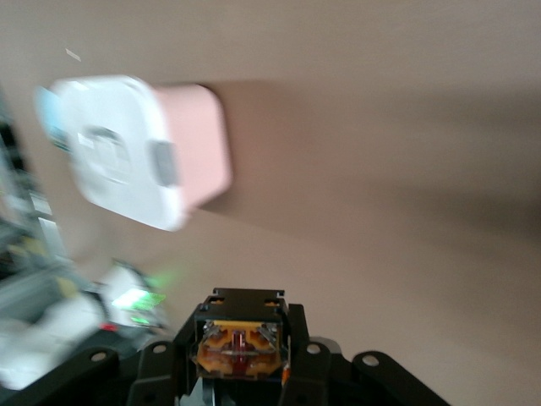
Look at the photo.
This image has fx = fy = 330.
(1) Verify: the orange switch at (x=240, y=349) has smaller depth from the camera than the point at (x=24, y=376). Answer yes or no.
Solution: Yes
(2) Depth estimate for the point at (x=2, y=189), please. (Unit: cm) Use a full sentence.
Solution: Seen from the camera, the point at (x=2, y=189) lies at a depth of 190.6 cm.
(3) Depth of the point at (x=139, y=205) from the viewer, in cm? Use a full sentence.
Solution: In this image, the depth of the point at (x=139, y=205) is roughly 55.7 cm.
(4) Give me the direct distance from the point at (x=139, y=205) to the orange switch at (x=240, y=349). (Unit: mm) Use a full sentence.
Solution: The real-world distance between the point at (x=139, y=205) and the orange switch at (x=240, y=349) is approximately 492 mm.
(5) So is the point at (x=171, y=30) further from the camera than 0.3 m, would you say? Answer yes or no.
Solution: Yes
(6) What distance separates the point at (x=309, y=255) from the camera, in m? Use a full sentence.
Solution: Along the camera's viewing axis, the point at (x=309, y=255) is 0.564 m out.
